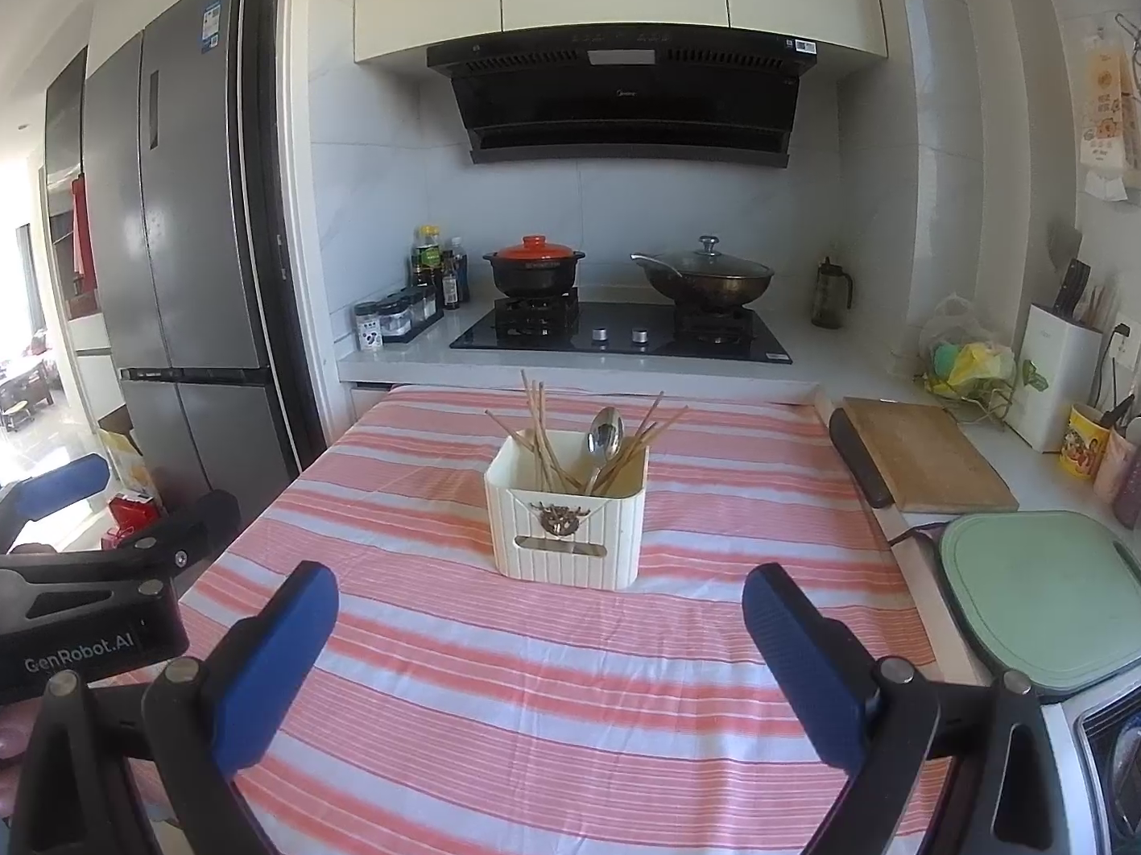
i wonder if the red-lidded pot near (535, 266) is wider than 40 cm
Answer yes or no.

No.

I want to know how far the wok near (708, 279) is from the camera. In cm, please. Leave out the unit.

98.0

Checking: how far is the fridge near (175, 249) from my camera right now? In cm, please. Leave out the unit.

96.5

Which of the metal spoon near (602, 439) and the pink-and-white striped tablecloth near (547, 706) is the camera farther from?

metal spoon

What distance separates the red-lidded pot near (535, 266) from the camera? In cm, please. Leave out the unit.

111.7

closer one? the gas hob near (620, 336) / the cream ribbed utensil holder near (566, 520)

cream ribbed utensil holder

